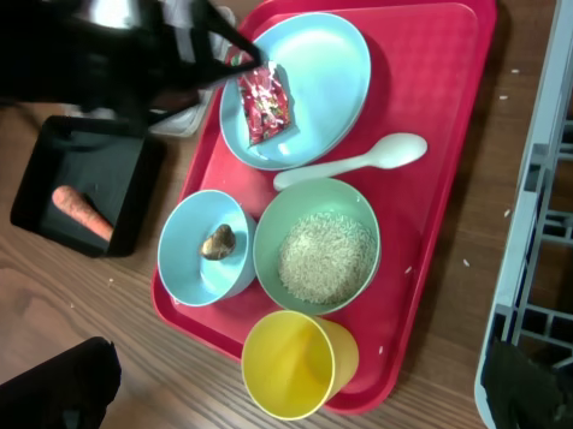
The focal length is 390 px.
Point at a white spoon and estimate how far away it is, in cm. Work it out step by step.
Pixel: (356, 162)
Edge pixels: (273, 181), (426, 143)
Apparent size = √((426 - 273)² + (181 - 143)²) = 158 px
Real size ≈ 15.8 cm
Distance = focal length × real size / apparent size = 390 × 15.8 / 158 = 39.0 cm
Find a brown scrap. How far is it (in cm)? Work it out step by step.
Pixel: (218, 244)
Edge pixels: (206, 258), (232, 232)
Apparent size = √((232 - 206)² + (258 - 232)²) = 37 px
Real size ≈ 3.8 cm
Distance = focal length × real size / apparent size = 390 × 3.8 / 37 = 40.1 cm
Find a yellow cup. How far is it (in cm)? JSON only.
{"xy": [301, 363], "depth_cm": 34.2}
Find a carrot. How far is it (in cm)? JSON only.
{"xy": [82, 210], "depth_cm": 54.6}
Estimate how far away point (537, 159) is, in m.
0.223
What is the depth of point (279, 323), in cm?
30.2
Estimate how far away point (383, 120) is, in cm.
38.0
